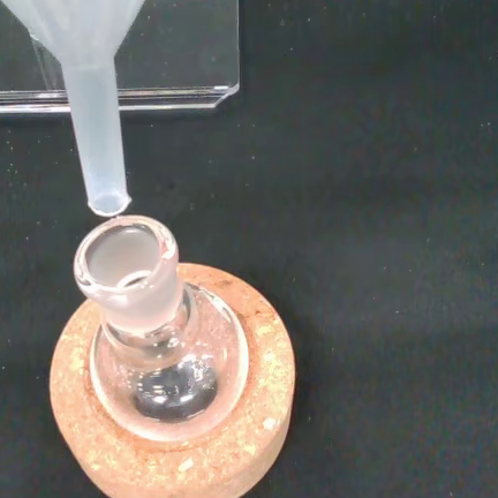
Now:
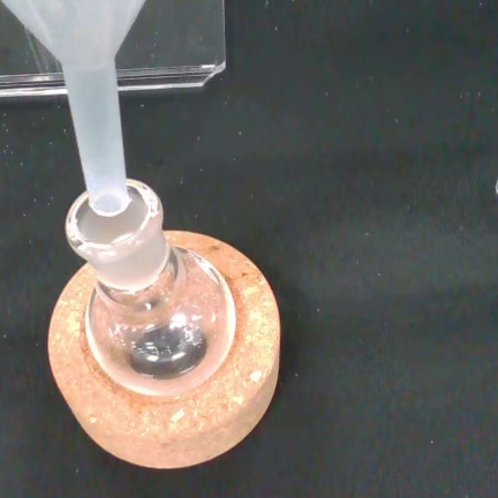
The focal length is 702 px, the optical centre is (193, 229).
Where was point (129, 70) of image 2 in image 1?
[138, 89]
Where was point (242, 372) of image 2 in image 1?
[255, 419]
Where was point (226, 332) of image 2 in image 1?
[238, 375]
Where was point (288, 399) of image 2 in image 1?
[301, 444]
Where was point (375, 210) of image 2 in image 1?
[392, 243]
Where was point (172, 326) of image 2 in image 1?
[181, 365]
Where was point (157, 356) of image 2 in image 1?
[164, 398]
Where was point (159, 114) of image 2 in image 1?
[169, 135]
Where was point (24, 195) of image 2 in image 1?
[28, 217]
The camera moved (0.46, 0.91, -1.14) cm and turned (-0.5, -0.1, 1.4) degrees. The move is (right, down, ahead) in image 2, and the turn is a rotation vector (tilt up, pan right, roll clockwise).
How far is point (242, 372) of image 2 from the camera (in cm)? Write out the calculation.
In image 1: (255, 419)
Lens distortion: small
Corrected for the turn = (255, 419) rotated by (0.5, 0.1, -1.4) degrees = (261, 411)
Disparity in y = 411 − 372 = 39 px
Pixels from centre = 411 − 229 = 182 px
Depth = (focal length × move down − pixels from centre × move ahead) / disparity = (702 × 0.91 − 182 × (-1.14)) / 39 = (638.82 − (-207.48)) / 39 = 846.3 / 39 = 21.7 cm
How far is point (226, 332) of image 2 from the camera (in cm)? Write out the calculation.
In image 1: (238, 375)
Lens distortion: small
Corrected for the turn = (238, 375) rotated by (0.5, 0.1, -1.4) degrees = (243, 367)
Disparity in y = 367 − 332 = 35 px
Pixels from centre = 367 − 229 = 138 px
Depth = (focal length × move down − pixels from centre × move ahead) / disparity = (702 × 0.91 − 138 × (-1.14)) / 35 = (638.82 − (-157.32)) / 35 = 796.14 / 35 = 22.7 cm
